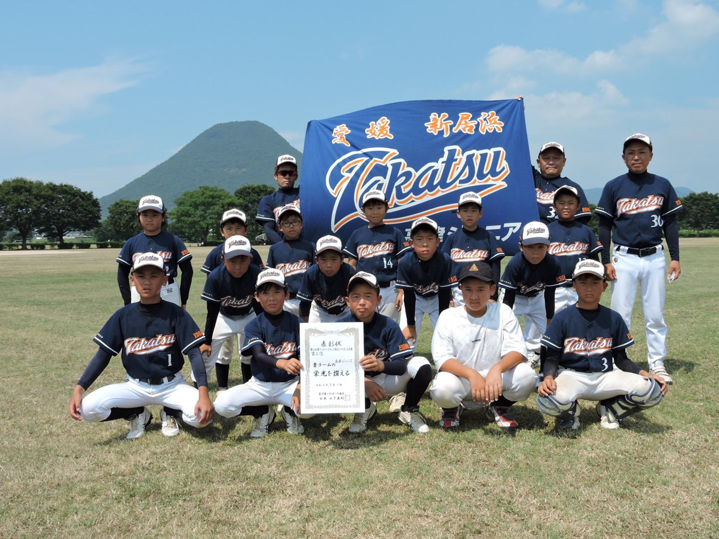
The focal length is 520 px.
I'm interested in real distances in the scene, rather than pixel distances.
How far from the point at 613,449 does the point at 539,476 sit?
782mm

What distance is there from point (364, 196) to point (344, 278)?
55.5 inches

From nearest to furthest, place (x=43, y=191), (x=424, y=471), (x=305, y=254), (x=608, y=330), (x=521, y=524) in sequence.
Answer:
(x=521, y=524)
(x=424, y=471)
(x=608, y=330)
(x=305, y=254)
(x=43, y=191)

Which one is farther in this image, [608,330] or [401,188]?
[401,188]

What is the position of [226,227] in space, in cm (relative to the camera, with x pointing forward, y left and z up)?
(594, 151, 48)

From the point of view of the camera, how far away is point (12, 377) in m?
6.40

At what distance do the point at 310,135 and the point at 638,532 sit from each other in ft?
18.8

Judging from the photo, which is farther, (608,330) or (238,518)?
(608,330)

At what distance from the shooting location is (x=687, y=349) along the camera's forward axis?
709 cm

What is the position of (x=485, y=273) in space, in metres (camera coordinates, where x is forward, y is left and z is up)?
(4.36, -1.06, -0.04)

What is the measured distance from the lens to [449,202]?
644cm

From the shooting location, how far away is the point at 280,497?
3275 mm

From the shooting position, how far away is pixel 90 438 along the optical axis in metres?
4.39

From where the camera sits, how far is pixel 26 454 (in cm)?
401

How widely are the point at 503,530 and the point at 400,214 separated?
4.24m

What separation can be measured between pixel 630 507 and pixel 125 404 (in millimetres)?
3829

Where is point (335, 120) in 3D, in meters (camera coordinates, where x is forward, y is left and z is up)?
(6.94, 0.32, 1.98)

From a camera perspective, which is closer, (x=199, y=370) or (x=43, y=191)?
(x=199, y=370)

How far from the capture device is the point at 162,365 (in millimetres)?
4539

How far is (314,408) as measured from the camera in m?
4.17

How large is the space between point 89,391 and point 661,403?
6.02 metres

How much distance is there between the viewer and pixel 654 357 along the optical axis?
5.83 metres

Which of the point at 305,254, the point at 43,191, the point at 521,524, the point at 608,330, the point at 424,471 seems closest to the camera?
the point at 521,524
